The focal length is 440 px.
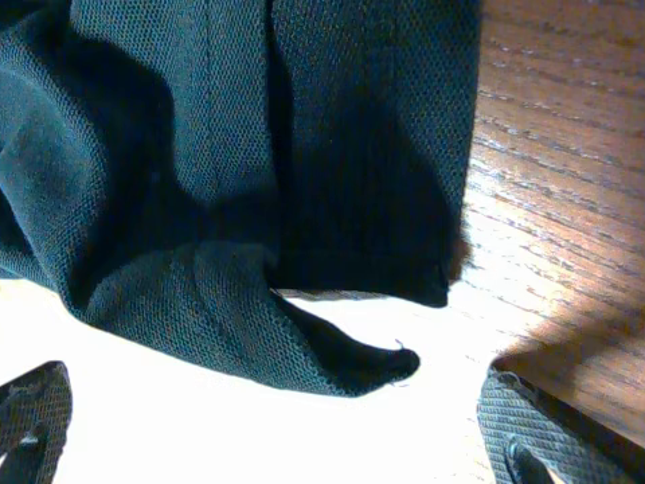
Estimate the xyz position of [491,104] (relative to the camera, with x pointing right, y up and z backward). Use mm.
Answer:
(28, 23, -77)

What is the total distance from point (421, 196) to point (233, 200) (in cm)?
4.2

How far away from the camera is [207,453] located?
158mm

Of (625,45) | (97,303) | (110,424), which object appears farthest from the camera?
(110,424)

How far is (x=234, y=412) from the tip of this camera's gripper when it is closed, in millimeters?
55

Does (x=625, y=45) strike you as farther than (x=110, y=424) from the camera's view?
No

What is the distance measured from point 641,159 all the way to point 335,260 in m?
0.056

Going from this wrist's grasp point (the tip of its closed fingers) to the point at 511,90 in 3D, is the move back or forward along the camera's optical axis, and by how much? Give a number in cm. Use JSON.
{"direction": "back", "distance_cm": 2.0}

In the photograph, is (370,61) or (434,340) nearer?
(370,61)

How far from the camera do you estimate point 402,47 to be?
0.078 m

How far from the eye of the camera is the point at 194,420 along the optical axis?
0.500 ft

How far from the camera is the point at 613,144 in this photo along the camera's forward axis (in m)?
0.073

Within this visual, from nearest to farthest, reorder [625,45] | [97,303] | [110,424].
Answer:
[625,45] < [97,303] < [110,424]

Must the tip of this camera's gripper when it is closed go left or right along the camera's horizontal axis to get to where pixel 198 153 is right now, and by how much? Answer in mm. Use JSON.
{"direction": "left", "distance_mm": 18}

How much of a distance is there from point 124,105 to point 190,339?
0.055m

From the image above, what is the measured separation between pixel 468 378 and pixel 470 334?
1.2 cm

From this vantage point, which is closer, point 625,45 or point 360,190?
point 625,45

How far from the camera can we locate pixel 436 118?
0.265 feet

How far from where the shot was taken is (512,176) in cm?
8.0

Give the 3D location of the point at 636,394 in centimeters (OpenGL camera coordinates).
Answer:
(5.9, -2.9, -8.8)

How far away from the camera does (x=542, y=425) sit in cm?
7.9

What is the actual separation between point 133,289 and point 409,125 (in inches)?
2.50

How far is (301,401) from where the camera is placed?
12.6 cm

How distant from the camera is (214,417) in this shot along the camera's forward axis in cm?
14.7

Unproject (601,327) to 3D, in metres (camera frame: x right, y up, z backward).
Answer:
(0.051, -0.016, -0.085)

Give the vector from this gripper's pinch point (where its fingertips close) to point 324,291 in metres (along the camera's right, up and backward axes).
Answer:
(0.011, 0.023, -0.009)
